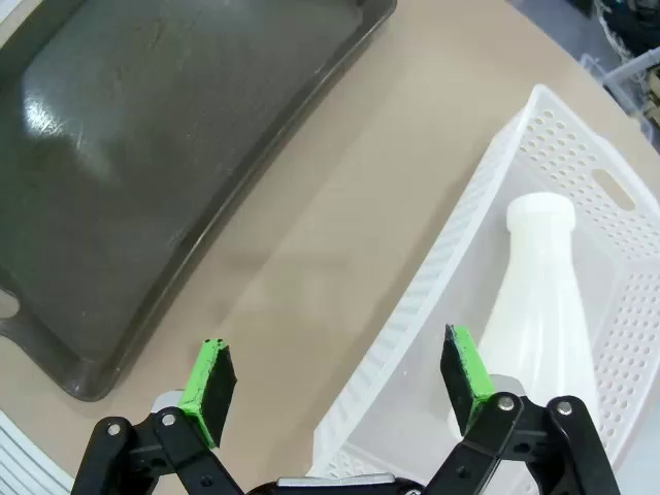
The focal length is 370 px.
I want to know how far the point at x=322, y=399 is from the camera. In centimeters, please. Estimated at 24.3 centimeters.
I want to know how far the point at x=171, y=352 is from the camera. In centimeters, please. Estimated at 23.2 centimeters.
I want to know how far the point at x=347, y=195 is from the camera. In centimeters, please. Estimated at 25.6 centimeters.
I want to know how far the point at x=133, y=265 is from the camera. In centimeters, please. Estimated at 22.9 centimeters.
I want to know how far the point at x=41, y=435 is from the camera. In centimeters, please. Estimated at 21.0 centimeters.
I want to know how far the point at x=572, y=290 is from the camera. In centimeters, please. Estimated at 20.9 centimeters.
